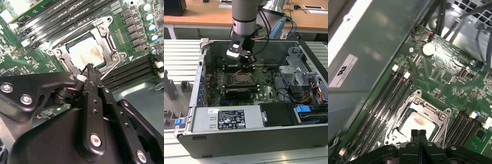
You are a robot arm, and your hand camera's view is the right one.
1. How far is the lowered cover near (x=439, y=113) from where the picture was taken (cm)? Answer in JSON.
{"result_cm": 20.9}
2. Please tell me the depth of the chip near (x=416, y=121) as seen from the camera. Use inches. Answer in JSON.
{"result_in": 8.1}
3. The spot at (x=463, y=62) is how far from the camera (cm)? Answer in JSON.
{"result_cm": 21.9}
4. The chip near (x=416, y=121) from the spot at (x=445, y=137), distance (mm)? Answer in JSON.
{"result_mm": 53}
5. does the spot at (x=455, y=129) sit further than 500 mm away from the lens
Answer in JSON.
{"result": false}
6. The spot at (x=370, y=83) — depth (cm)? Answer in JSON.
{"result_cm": 19.4}
